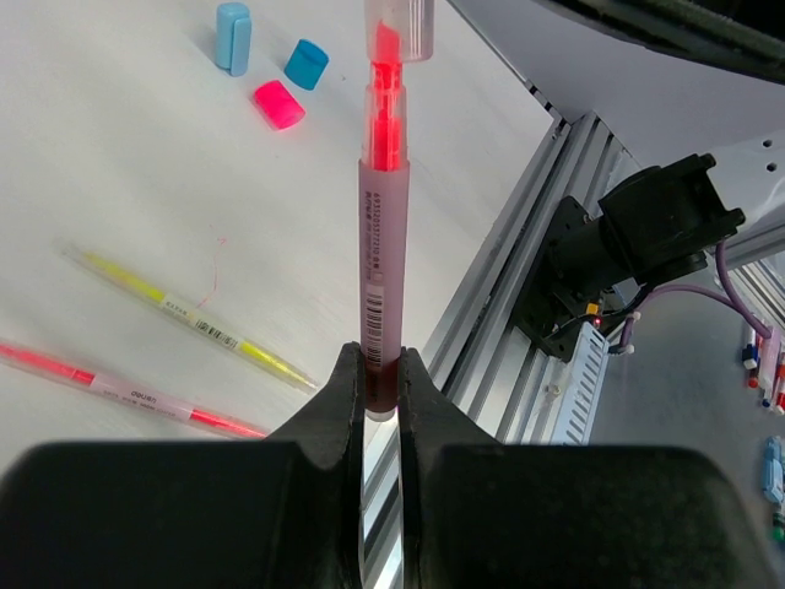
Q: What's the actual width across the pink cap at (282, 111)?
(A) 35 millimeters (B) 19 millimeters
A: A
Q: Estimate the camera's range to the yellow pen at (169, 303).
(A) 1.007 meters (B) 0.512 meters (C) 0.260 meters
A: C
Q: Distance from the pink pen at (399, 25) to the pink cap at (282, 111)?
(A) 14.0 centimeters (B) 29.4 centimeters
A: B
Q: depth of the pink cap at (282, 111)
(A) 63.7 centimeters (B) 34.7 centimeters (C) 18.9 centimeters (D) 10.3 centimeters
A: B
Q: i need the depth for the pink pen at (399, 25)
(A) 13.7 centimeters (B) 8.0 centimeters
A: B
